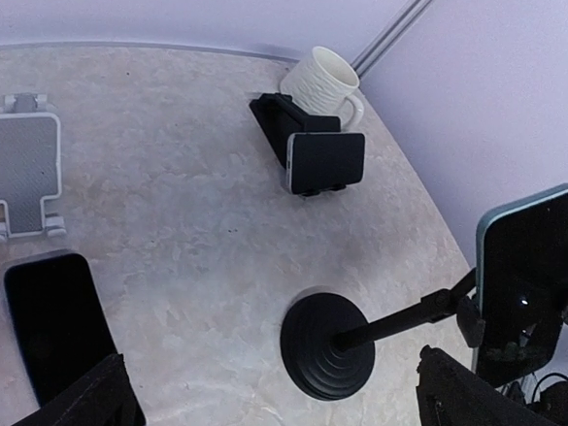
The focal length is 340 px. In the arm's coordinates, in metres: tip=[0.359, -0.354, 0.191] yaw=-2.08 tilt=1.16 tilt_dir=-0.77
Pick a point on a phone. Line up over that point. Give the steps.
Phone: pixel (528, 236)
Where the gripper would land: (151, 398)
Error right in the image ≈ 0.122 m
Error up in the image ≈ 0.053 m
Image right, in the arm's axes = (cos(yaw), sin(yaw)) = (cos(-2.08), sin(-2.08)) = (-0.487, -0.873)
Image up, in the arm's axes = (-sin(yaw), cos(yaw)) = (0.873, -0.487)
Move = error right · image right + error up · image up = 0.122 · (-0.487, -0.873) + 0.053 · (0.873, -0.487) = (-0.013, -0.132) m
Goal = tip + move = (0.359, -0.354) + (-0.013, -0.132) = (0.346, -0.486) m
Distance to move = √((-0.013)² + (-0.132)²) = 0.133 m
Lined up to begin with (within 0.02 m)? 0.133 ≥ 0.02, so no
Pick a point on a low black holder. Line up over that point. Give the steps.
Low black holder: pixel (328, 338)
Where the gripper would land: (151, 398)
Error right in the image ≈ 0.163 m
Error up in the image ≈ 0.068 m
Image right, in the arm's axes = (cos(yaw), sin(yaw)) = (cos(-2.08), sin(-2.08)) = (-0.487, -0.873)
Image up, in the arm's axes = (-sin(yaw), cos(yaw)) = (0.873, -0.487)
Move = error right · image right + error up · image up = 0.163 · (-0.487, -0.873) + 0.068 · (0.873, -0.487) = (-0.020, -0.175) m
Goal = tip + move = (0.359, -0.354) + (-0.020, -0.175) = (0.339, -0.529) m
Distance to move = √((-0.020)² + (-0.175)²) = 0.176 m
Lined up to begin with (within 0.02 m)? 0.176 ≥ 0.02, so no
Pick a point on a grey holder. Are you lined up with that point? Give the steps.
Grey holder: pixel (21, 132)
Where the gripper would land: (151, 398)
Error right in the image ≈ -0.147 m
Error up in the image ≈ 0.157 m
Image right, in the arm's axes = (cos(yaw), sin(yaw)) = (cos(-2.08), sin(-2.08)) = (-0.487, -0.873)
Image up, in the arm's axes = (-sin(yaw), cos(yaw)) = (0.873, -0.487)
Move = error right · image right + error up · image up = -0.147 · (-0.487, -0.873) + 0.157 · (0.873, -0.487) = (0.209, 0.052) m
Goal = tip + move = (0.359, -0.354) + (0.209, 0.052) = (0.568, -0.302) m
Distance to move = √(0.209² + 0.052²) = 0.215 m
Lined up (within 0.02 m)? 0.215 ≥ 0.02, so no
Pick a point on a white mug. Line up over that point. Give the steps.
White mug: pixel (321, 82)
Where the gripper would land: (151, 398)
Error right in the image ≈ 0.148 m
Error up in the image ≈ 0.395 m
Image right, in the arm's axes = (cos(yaw), sin(yaw)) = (cos(-2.08), sin(-2.08)) = (-0.487, -0.873)
Image up, in the arm's axes = (-sin(yaw), cos(yaw)) = (0.873, -0.487)
Move = error right · image right + error up · image up = 0.148 · (-0.487, -0.873) + 0.395 · (0.873, -0.487) = (0.273, -0.322) m
Goal = tip + move = (0.359, -0.354) + (0.273, -0.322) = (0.632, -0.676) m
Distance to move = √(0.273² + (-0.322)²) = 0.422 m
Lined up to begin with (within 0.02 m)? 0.422 ≥ 0.02, so no
